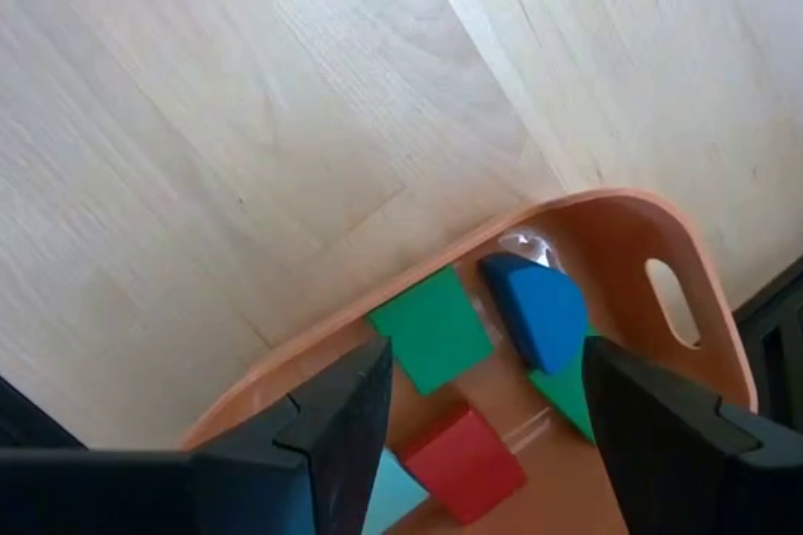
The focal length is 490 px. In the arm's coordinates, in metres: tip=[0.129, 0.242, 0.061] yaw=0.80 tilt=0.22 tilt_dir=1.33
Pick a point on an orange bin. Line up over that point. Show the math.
Orange bin: at (616, 237)
Spot straight below the gripper: (443, 289)
Gap right in the picture ≈ 0.053 m
Gap up in the picture ≈ 0.017 m
Picture right, in the arm's axes = (cos(yaw), sin(yaw)) = (cos(0.80), sin(0.80)) = (0.697, 0.717)
Picture up, in the arm's axes = (-sin(yaw), cos(yaw)) = (-0.717, 0.697)
Move = gap right * picture right + gap up * picture up = 0.053 * (0.697, 0.717) + 0.017 * (-0.717, 0.697) = (0.025, 0.050) m
Target = tip + move = (0.129, 0.242) + (0.025, 0.050) = (0.154, 0.292) m
Length of the move = sqrt(0.025^2 + 0.050^2) = 0.056 m
Lined up before the move (within 0.02 m)? 0.056 >= 0.02, so no
